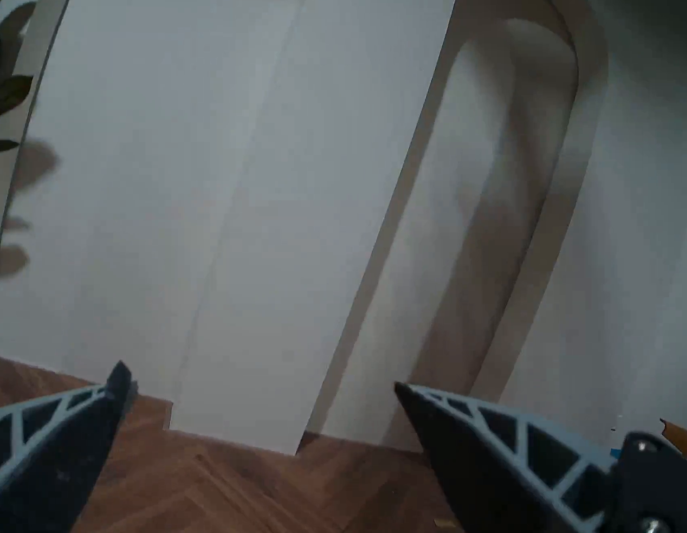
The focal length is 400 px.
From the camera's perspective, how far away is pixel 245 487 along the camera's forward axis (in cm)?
116.2

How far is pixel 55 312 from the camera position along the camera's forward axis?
126.9 cm

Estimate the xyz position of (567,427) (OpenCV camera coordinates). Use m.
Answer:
(1.100, 0.766, 1.893)

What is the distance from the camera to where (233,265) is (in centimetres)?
126.7

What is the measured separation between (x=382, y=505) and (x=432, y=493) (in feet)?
1.01

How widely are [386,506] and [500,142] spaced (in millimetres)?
1515

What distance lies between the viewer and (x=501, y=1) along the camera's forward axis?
5.375 ft

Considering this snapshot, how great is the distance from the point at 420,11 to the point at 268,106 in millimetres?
631

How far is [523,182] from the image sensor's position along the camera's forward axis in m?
1.80

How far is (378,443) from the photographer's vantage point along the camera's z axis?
5.893 ft

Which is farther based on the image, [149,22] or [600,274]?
[600,274]

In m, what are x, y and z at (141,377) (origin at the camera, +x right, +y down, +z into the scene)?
(-0.776, 0.437, 1.406)

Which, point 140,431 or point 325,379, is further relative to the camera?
point 325,379

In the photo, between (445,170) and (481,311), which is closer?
(445,170)

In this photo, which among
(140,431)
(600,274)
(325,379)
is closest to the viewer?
(140,431)

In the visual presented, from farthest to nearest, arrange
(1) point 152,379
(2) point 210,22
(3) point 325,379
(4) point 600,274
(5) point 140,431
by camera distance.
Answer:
(4) point 600,274 → (3) point 325,379 → (1) point 152,379 → (2) point 210,22 → (5) point 140,431

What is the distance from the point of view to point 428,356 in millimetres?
1791

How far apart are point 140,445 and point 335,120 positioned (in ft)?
4.05

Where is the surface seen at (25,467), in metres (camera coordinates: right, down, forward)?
(-0.055, 0.036, 0.055)

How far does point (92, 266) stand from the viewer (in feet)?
4.23

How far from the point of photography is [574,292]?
174.0cm

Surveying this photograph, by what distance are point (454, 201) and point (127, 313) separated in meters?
1.39

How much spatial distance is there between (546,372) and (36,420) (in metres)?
2.00
